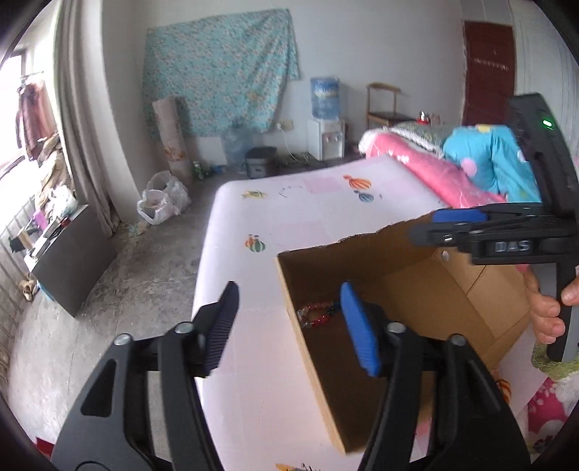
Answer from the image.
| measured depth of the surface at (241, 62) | 137.4 cm |
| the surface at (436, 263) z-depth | 35.8 cm |
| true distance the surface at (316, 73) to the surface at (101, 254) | 211.4 cm |
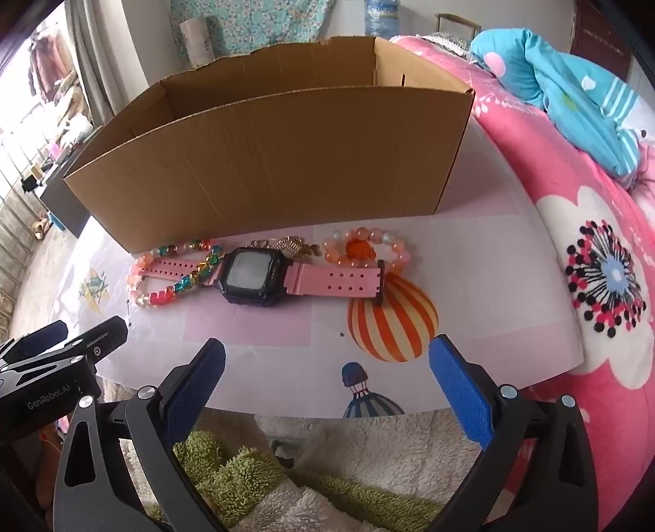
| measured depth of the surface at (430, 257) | 17.3 cm |
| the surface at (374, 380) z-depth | 13.6 cm |
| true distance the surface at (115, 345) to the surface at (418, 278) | 20.4 cm |
